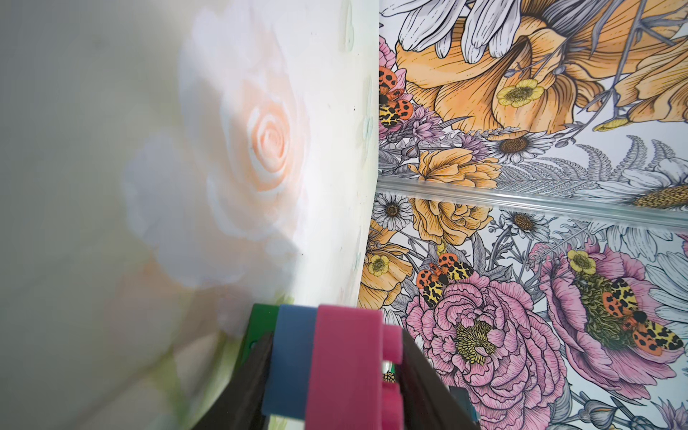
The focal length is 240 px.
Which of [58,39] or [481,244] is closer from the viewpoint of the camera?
[58,39]

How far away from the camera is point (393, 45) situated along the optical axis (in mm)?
395

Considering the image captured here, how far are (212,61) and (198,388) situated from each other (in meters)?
0.095

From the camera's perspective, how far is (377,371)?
6.5cm

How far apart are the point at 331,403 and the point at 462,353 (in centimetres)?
67.4

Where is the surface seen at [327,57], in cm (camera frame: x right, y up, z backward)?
(-0.6, 9.3, -15.9)

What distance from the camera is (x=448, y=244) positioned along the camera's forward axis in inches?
27.65

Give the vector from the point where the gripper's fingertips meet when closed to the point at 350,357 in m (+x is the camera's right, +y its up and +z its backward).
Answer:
(0.004, 0.012, 0.029)

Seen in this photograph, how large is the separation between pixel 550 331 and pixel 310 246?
0.724m

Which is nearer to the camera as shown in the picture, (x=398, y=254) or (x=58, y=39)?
(x=58, y=39)

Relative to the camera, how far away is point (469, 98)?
17.89 inches

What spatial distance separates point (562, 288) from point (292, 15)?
0.836 meters

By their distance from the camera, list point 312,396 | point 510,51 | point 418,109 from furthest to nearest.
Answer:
1. point 418,109
2. point 510,51
3. point 312,396

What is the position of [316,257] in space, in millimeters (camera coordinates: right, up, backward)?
(-16, -37, -193)

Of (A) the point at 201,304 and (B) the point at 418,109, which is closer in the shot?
(A) the point at 201,304

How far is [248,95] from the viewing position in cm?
8.5

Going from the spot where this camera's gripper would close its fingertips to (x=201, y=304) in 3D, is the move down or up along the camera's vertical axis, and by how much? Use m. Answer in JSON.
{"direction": "up", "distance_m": 0.022}

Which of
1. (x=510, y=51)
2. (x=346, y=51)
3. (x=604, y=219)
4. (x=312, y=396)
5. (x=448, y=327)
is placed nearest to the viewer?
(x=312, y=396)

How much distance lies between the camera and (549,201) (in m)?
0.694

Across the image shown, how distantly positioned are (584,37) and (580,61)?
37mm

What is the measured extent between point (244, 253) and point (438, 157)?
2.077 feet

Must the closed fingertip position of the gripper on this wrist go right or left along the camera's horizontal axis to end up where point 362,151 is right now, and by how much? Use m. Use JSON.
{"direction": "right", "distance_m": 0.038}

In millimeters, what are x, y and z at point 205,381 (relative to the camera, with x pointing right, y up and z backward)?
(-44, -55, -82)

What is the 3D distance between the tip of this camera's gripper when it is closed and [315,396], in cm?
3.3

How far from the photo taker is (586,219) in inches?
26.80

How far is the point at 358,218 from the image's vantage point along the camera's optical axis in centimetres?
40.8

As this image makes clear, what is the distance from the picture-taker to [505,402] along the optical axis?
542 mm
